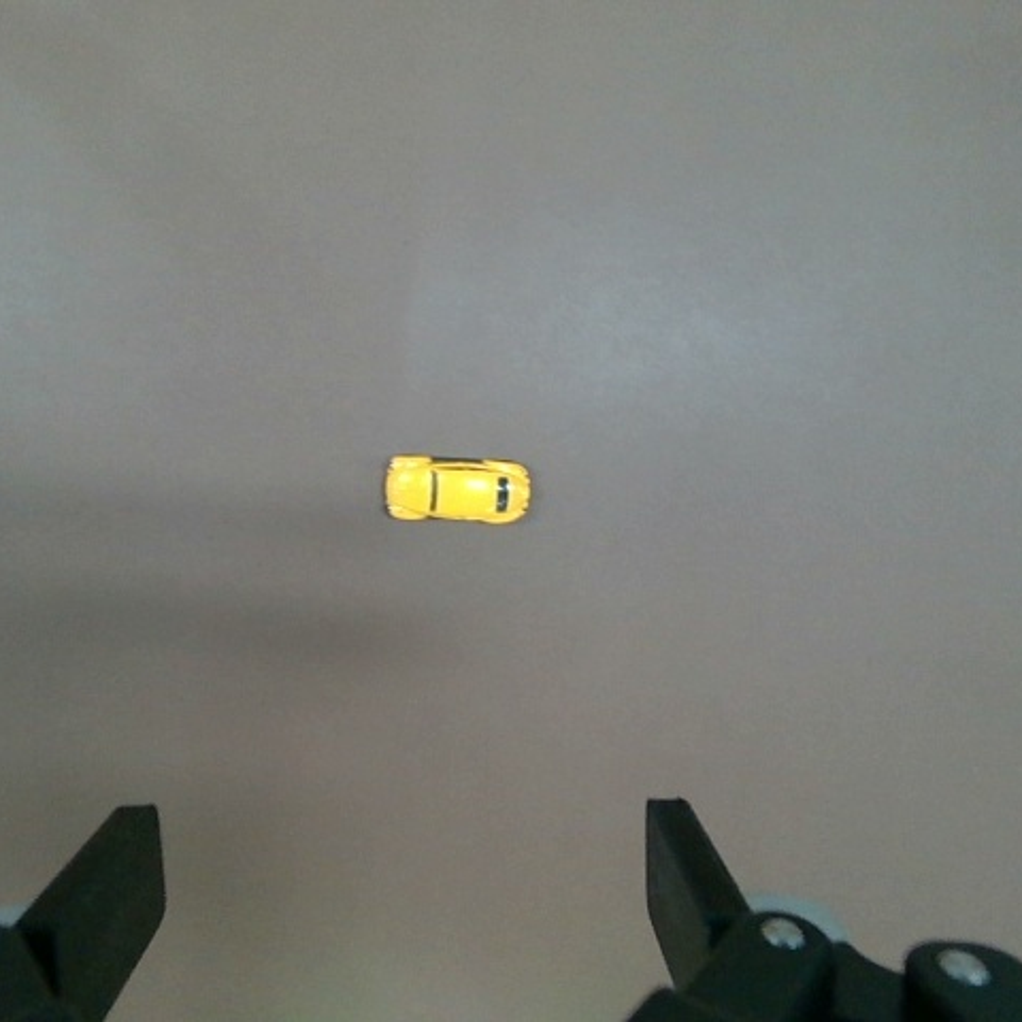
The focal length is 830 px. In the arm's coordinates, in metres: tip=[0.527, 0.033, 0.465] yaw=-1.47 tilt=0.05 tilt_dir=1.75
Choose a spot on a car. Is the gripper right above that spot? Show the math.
Car: pixel (456, 490)
Where the gripper would land: (474, 519)
Gap right in the picture ≈ -0.012 m
Gap up in the picture ≈ 0.025 m
Picture right, in the arm's axes = (cos(yaw), sin(yaw)) = (cos(-1.47), sin(-1.47)) = (0.101, -0.995)
Picture up, in the arm's axes = (-sin(yaw), cos(yaw)) = (0.995, 0.101)
Move = gap right × picture right + gap up × picture up = -0.012 × (0.101, -0.995) + 0.025 × (0.995, 0.101) = (0.024, 0.014) m
Goal = tip + move = (0.527, 0.033) + (0.024, 0.014) = (0.551, 0.047) m
Distance to move = √(0.024² + 0.014²) = 0.028 m
Lined up (within 0.02 m)? 0.028 ≥ 0.02, so no
